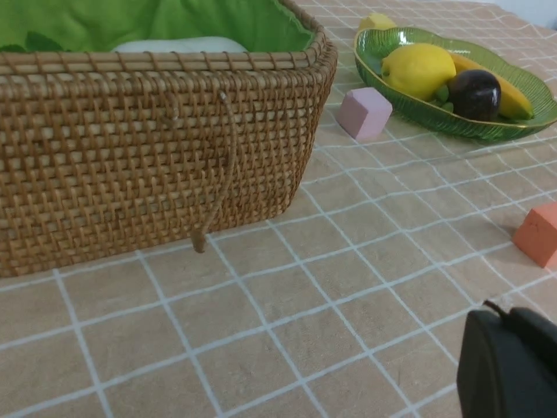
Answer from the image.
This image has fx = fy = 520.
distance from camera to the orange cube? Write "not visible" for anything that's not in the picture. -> It's about 39.7 cm away.
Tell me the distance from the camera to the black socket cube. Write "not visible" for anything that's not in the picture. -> not visible
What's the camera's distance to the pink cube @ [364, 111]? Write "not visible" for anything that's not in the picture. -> Maybe 49.0 cm.
